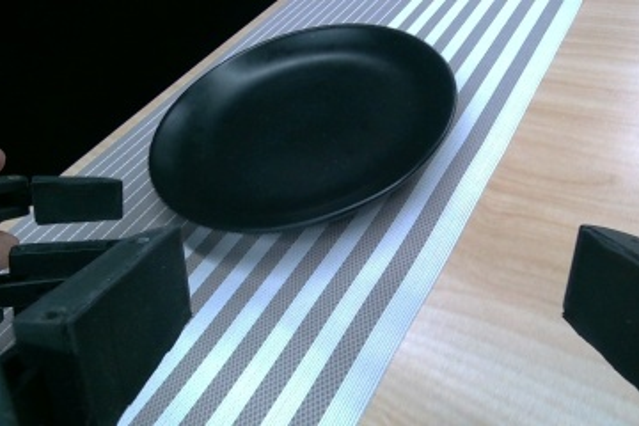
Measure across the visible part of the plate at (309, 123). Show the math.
Actual size ≈ 20.5 cm
Edges: (149, 166), (454, 90)
Size in pixels = √((454 − 149)² + (166 − 90)²) = 314 px
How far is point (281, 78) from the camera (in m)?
0.32
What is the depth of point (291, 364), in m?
0.18
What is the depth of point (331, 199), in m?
0.23
